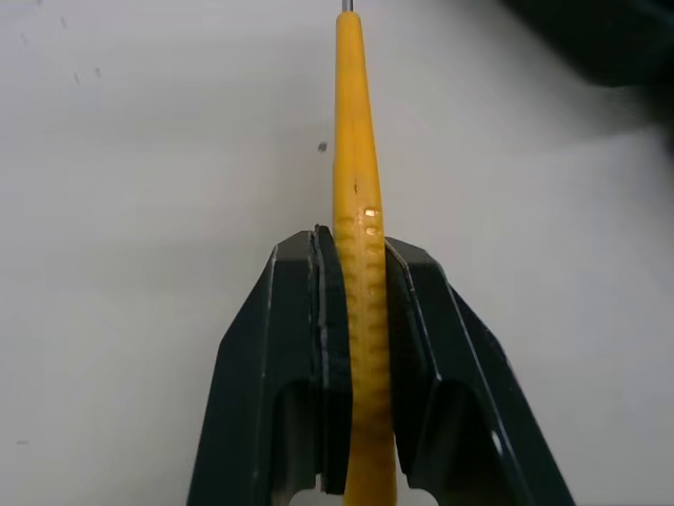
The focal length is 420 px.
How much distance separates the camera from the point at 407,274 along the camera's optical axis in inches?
2.80

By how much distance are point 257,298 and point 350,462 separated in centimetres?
3.1

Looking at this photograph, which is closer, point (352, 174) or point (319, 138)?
point (352, 174)

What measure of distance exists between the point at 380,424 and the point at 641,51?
123 mm

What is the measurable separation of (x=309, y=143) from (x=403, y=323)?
0.08 meters

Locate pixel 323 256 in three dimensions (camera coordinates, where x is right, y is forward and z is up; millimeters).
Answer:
(-2, 76, -1)

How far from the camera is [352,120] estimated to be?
0.10 metres

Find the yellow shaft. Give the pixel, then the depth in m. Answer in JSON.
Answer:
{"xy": [356, 190], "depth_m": 0.089}

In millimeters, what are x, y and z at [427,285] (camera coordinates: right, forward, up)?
(15, 68, -5)

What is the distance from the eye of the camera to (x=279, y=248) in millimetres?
80

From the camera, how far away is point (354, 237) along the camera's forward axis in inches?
3.31

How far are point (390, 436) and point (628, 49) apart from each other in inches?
4.87

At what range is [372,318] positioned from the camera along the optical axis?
7.5cm

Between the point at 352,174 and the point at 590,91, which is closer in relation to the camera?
the point at 352,174

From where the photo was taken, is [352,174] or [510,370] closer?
[510,370]

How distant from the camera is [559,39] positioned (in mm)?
130

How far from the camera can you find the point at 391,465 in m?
0.07

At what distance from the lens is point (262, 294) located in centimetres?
6.8
